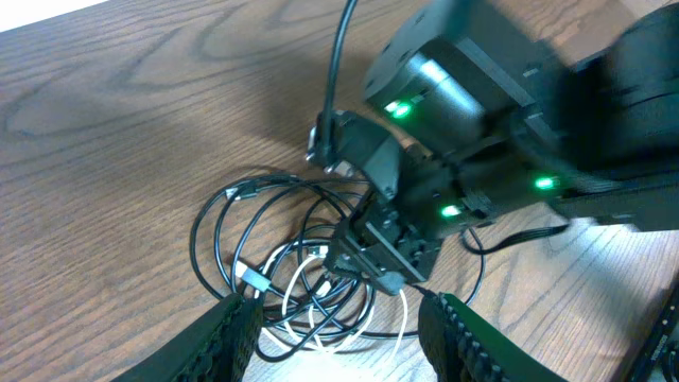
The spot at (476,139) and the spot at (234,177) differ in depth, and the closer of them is the spot at (476,139).
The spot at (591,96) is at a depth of 16.1cm.
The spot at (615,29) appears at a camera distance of 66.9cm.
